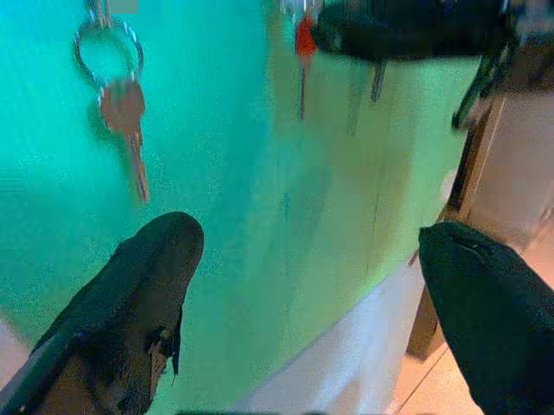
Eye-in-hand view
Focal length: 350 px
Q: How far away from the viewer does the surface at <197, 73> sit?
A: 0.156 m
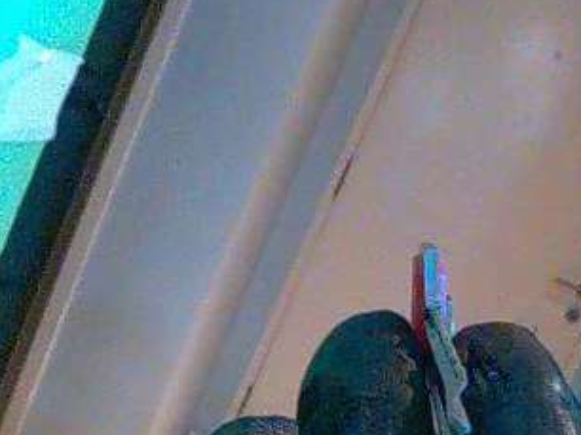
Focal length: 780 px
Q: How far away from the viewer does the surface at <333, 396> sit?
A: 0.073 m
